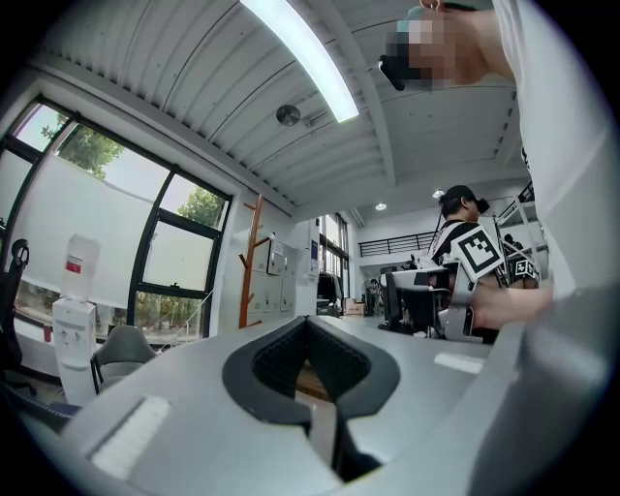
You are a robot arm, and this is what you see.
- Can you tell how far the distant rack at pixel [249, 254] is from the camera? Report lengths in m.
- The distant rack at pixel [249, 254] is at a depth of 0.69 m.
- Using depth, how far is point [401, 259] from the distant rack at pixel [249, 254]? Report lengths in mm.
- The distance from point [401, 259] to the distant rack at pixel [249, 254] is 7847 mm.
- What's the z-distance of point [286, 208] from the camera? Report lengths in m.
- From the viewpoint of this photo, point [286, 208] is 2.79 m away.
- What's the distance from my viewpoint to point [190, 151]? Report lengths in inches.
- Seen from the camera, point [190, 151] lies at a depth of 52 in.
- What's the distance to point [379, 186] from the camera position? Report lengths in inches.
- The camera sees point [379, 186] at a depth of 84 in.
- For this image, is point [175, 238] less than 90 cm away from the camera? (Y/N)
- N
